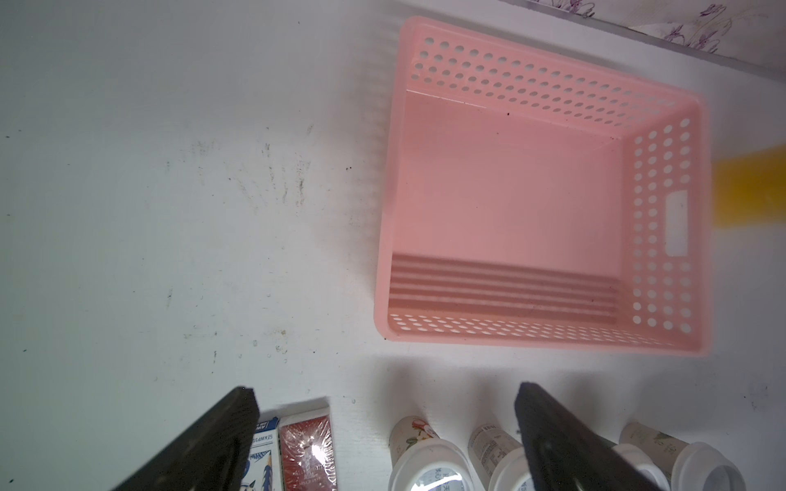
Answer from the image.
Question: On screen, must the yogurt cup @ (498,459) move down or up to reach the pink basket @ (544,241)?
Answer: up

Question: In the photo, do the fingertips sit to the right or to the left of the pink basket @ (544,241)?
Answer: left

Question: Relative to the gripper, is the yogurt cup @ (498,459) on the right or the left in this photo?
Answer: right

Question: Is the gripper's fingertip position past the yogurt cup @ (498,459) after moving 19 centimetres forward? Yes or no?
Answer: yes

